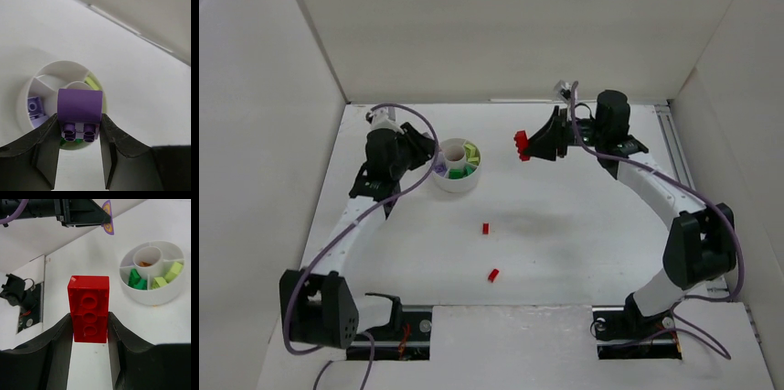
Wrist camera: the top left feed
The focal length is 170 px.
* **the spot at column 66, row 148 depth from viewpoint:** 25.5 cm
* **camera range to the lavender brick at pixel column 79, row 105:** 11.9 cm
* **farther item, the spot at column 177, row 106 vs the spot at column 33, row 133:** the spot at column 177, row 106
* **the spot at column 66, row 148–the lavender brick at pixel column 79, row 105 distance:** 15.8 cm
